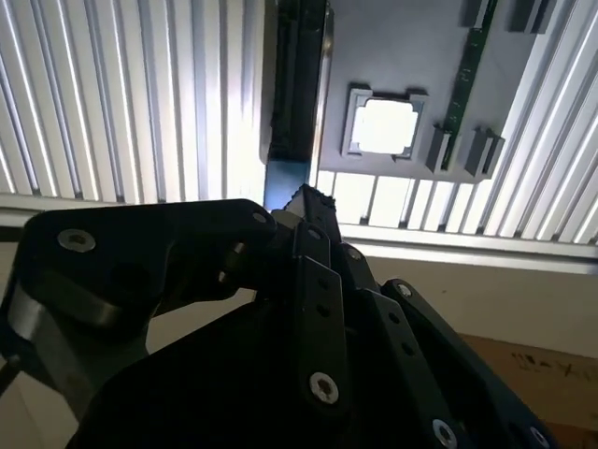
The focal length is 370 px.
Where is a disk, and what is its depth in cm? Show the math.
Pixel: (293, 93)
Edges: (274, 102), (315, 105)
Size in pixels = sqrt((315 - 274)^2 + (105 - 102)^2) = 41 px
Real size: about 1.9 cm
Depth = focal length * real size / size in pixels = 370 * 1.9 / 41 = 17.1 cm
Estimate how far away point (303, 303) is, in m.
0.082
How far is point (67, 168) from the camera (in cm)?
35.9
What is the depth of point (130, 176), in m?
0.361
